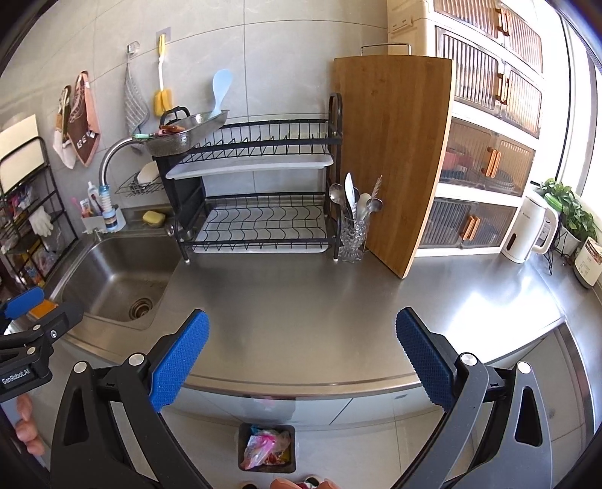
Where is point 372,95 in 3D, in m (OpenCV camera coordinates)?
(0.157, -0.331, 0.408)

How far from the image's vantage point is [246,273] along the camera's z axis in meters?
0.555

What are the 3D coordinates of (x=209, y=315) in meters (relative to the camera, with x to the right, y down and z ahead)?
(-0.196, 0.146, 0.458)

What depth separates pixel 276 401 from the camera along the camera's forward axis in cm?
45.2

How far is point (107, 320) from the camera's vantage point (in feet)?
1.378

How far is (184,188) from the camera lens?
1.855 feet

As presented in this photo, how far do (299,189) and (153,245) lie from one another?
1.873 ft

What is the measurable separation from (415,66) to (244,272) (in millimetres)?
589

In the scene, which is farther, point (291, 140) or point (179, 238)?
point (179, 238)

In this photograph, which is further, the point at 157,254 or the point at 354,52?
the point at 157,254

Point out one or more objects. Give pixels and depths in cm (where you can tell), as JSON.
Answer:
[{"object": "pink-and-clear plastic bag", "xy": [266, 447]}, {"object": "upright wooden cutting board", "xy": [394, 150], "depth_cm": 42.3}, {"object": "glass cup", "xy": [354, 236]}]

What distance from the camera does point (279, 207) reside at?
2.365 feet

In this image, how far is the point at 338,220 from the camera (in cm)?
51.9

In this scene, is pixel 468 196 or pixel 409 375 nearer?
pixel 409 375

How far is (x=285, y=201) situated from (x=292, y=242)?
9.80 inches

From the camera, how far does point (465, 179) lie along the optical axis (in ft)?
1.467

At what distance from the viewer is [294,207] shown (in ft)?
2.363

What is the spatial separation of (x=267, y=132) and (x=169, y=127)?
376 millimetres
